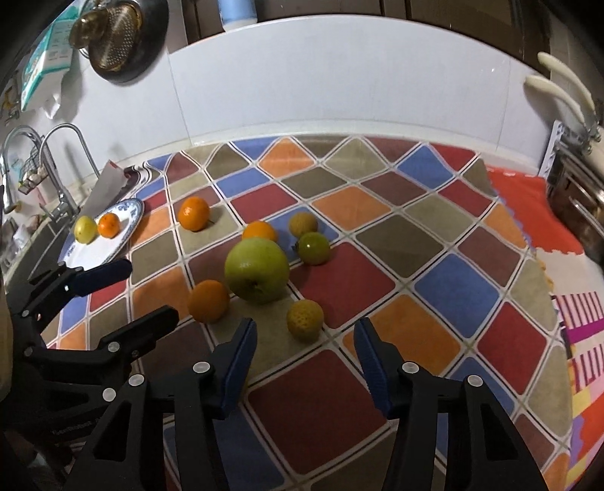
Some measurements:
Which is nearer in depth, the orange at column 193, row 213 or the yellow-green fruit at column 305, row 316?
the yellow-green fruit
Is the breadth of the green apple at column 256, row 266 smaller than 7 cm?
yes
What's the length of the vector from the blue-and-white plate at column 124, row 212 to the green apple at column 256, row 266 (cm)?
approx. 33.9 cm
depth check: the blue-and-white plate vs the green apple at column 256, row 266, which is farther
the blue-and-white plate
